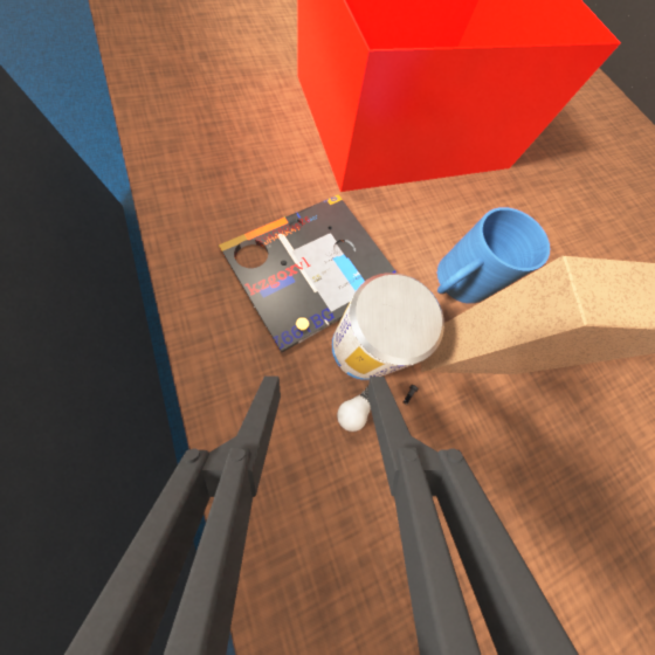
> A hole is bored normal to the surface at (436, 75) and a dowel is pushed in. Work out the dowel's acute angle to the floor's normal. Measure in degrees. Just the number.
90
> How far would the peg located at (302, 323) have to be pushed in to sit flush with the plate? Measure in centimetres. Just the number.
0.6
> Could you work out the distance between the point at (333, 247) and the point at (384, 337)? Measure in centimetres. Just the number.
18.0
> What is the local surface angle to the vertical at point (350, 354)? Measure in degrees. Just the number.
0
